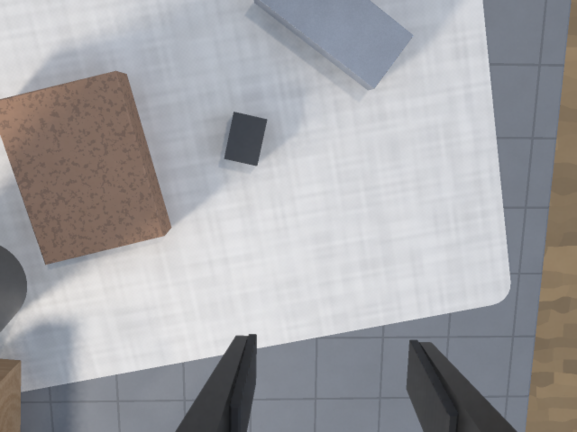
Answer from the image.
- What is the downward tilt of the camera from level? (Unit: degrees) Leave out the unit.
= 79
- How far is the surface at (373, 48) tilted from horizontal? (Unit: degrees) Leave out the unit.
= 0
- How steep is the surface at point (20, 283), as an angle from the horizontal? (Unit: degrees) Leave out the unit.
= 84
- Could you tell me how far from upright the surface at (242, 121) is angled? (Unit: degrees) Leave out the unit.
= 90
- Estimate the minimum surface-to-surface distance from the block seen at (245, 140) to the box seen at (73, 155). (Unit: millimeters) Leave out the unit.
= 44
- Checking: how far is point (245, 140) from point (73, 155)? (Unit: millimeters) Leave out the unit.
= 96
